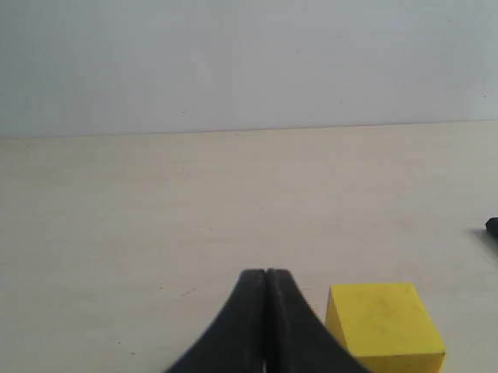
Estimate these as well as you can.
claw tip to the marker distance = 15.5 inches
